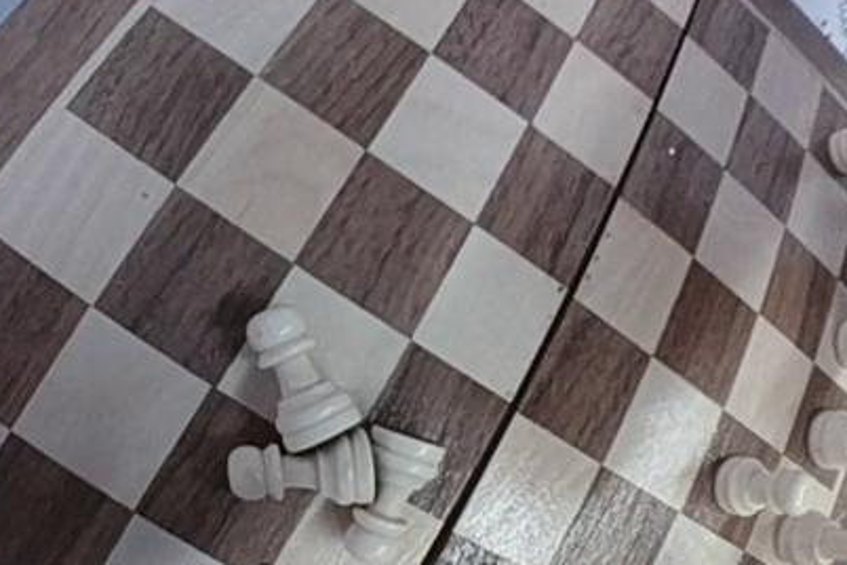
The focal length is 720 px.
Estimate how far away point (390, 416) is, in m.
0.149
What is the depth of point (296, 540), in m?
0.139
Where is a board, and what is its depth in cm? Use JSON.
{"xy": [454, 98], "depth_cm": 16.8}
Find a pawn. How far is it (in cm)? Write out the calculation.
Pixel: (319, 412)
Endpoints: (268, 308), (327, 439)
Size in pixels = √((327 - 268)² + (439 - 308)²) = 144 px
Real size ≈ 2.8 cm
Distance from the camera = focal length × real size / size in pixels = 720 × 2.8 / 144 = 14.0 cm
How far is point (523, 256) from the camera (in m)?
0.165
